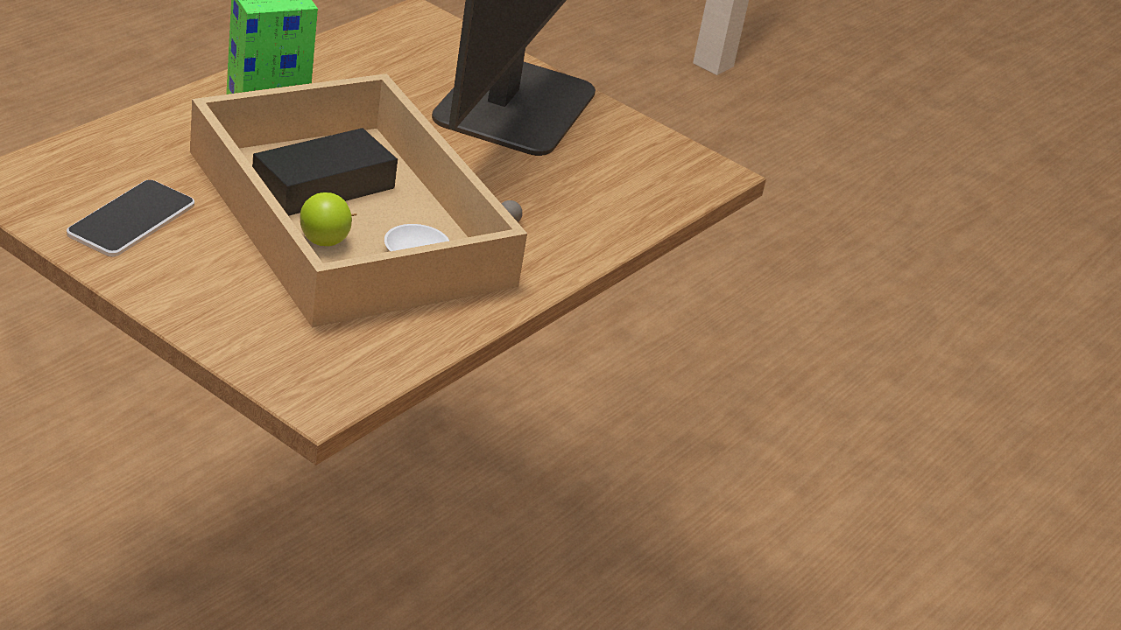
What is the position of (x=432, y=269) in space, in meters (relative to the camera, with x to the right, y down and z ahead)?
(-0.144, -0.050, 2.120)

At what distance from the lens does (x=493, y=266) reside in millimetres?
2165

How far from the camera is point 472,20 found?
221.5 cm

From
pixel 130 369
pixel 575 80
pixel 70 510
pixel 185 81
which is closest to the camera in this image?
pixel 575 80

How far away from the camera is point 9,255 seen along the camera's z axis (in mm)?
3440

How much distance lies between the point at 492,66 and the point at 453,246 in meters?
0.34

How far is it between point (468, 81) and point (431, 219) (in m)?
0.17

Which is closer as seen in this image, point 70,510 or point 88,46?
point 70,510

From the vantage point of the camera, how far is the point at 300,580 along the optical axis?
288.0 cm

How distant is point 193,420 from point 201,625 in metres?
0.47

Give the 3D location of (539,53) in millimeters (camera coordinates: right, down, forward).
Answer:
(-48, -605, 4385)

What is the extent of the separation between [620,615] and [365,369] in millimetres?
1022

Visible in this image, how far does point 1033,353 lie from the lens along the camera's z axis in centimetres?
368.3

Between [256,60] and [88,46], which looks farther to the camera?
[88,46]

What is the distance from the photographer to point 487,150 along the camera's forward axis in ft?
8.02

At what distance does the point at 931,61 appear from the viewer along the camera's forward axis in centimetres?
465.9

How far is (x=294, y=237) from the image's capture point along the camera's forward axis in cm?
208.4
